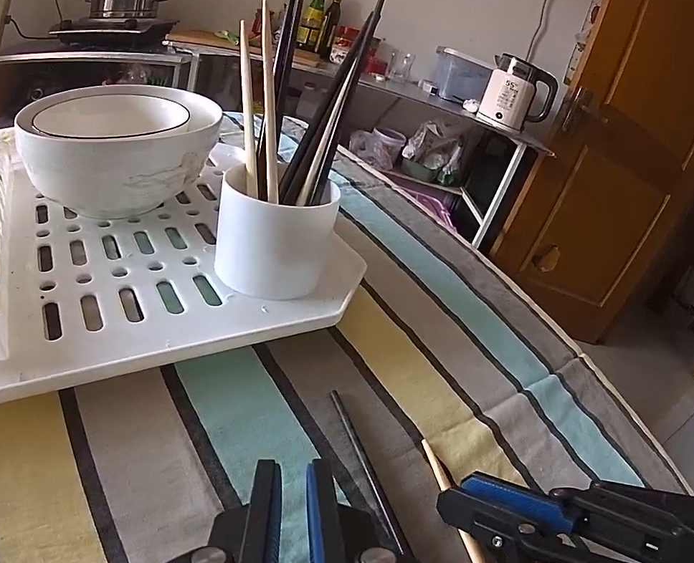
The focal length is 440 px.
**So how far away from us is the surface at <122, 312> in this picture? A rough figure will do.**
8in

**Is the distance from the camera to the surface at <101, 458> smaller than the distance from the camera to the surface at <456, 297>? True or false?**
true

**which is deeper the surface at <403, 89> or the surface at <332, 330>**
the surface at <403, 89>

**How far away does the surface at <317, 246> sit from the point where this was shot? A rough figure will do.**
10in

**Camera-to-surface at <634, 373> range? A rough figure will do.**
74in

